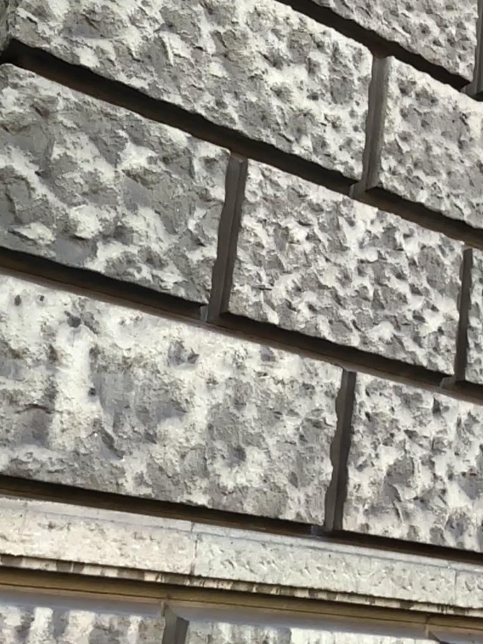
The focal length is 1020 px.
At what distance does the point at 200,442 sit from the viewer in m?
2.58

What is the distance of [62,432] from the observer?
239 cm

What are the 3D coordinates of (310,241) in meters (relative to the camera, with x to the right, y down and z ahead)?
(0.20, -0.23, 2.88)

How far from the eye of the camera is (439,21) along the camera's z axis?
10.9 feet

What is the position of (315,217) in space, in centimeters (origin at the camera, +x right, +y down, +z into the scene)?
(21, -30, 291)

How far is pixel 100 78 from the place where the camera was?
2.59 meters

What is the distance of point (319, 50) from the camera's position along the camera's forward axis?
9.92 feet

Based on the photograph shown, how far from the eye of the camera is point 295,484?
9.02 feet

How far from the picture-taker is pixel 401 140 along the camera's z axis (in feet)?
10.3

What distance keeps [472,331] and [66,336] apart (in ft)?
4.48

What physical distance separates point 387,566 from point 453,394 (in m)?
0.58

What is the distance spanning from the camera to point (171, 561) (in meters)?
2.47

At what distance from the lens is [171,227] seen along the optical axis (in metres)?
2.63

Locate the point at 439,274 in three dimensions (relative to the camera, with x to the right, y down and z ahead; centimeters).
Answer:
(62, -15, 314)
